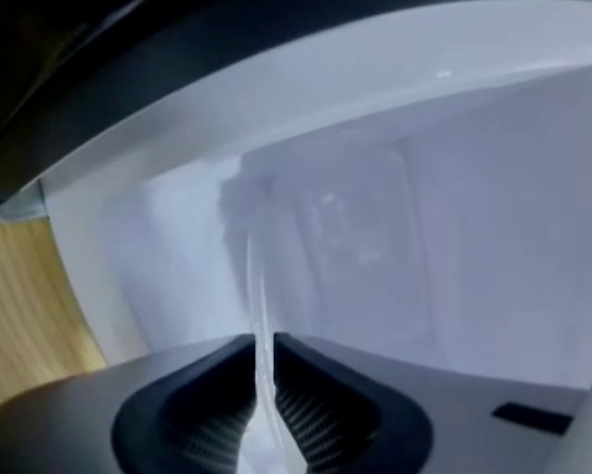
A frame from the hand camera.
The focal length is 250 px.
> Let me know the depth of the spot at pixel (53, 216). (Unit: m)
0.066 metres
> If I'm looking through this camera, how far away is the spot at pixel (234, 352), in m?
0.092 metres
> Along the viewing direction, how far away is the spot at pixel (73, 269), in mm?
72 millimetres
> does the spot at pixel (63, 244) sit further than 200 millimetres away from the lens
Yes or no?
no
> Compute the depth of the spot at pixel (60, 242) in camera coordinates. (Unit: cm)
6.9 centimetres
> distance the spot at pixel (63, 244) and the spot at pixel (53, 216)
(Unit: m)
0.011 metres
